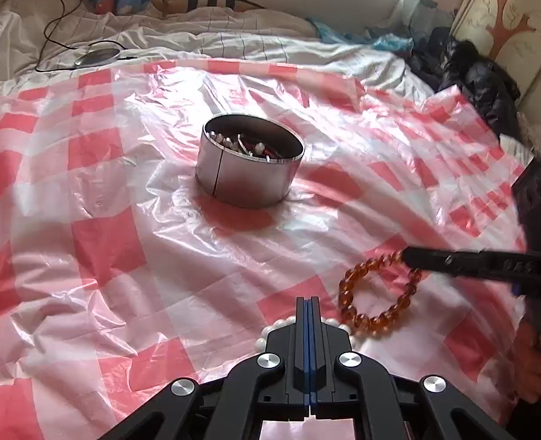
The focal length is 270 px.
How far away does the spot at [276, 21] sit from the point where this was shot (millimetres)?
825
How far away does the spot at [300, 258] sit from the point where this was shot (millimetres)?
213
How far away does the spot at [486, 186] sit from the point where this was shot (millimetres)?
470
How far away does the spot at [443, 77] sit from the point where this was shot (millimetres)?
773
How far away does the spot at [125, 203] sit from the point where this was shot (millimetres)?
199
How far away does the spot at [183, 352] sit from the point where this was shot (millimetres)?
147
